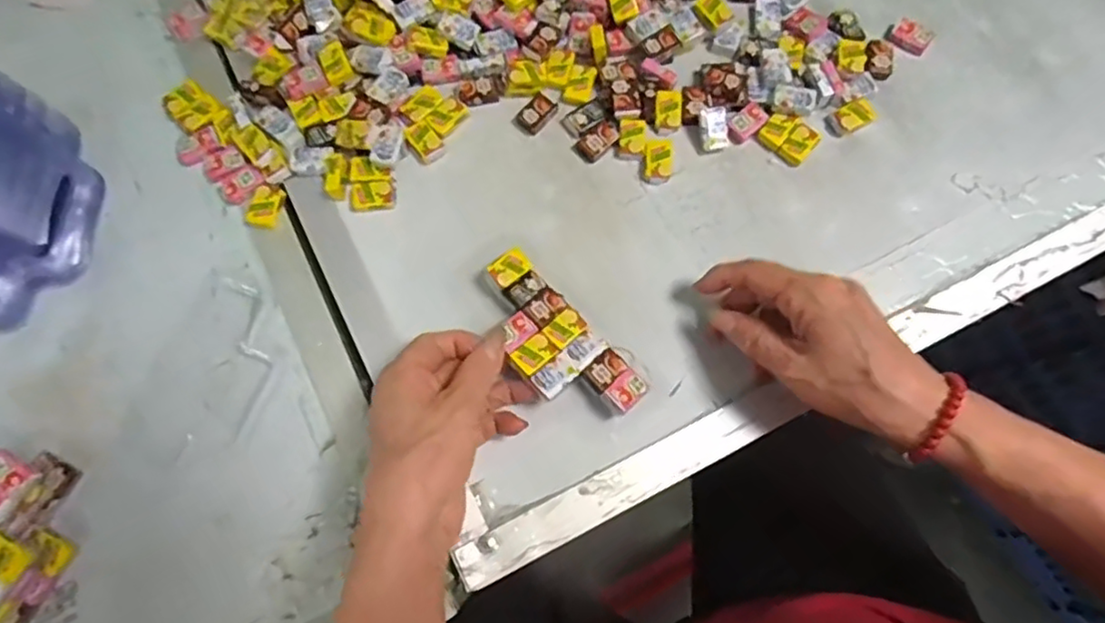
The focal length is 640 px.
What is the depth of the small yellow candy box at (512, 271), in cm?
39.2
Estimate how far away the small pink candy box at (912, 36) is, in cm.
43.9
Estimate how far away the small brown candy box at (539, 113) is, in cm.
42.6
